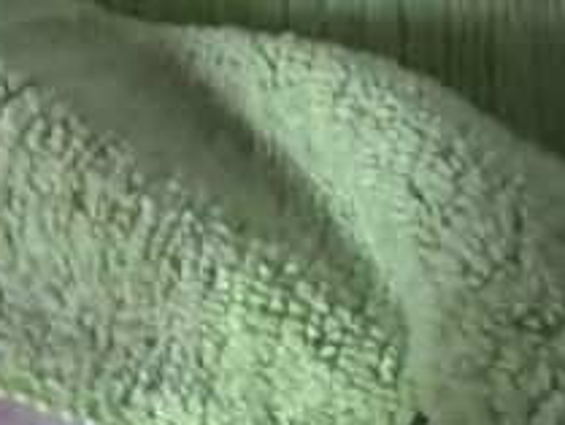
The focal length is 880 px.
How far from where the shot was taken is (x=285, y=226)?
12.5cm

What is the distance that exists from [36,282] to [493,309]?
83 mm

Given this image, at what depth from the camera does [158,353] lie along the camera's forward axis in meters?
0.138

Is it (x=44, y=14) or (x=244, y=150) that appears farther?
(x=44, y=14)

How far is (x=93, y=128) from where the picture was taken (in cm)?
13.8

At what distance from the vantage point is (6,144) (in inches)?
5.64

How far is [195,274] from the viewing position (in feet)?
0.426

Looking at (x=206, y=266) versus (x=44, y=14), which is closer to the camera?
(x=206, y=266)

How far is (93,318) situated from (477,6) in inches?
3.15

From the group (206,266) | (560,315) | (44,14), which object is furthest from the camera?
(44,14)

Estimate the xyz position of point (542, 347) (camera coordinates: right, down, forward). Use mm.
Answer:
(25, 13, 82)

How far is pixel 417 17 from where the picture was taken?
0.498ft

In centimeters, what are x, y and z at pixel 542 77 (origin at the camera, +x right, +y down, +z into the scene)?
(4.4, -2.3, 14.5)

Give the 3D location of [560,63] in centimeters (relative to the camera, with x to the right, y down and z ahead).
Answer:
(4.8, -2.5, 14.4)

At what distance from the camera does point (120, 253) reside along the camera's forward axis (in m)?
0.137

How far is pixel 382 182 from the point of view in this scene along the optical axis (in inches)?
4.33

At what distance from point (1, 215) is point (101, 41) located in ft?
0.103

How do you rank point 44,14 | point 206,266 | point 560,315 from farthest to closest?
1. point 44,14
2. point 206,266
3. point 560,315

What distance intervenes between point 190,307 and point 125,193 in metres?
0.019

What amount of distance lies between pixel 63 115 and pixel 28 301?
30 mm

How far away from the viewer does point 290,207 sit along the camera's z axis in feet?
0.416

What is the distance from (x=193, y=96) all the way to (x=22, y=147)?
0.026m

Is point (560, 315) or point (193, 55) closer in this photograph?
point (560, 315)
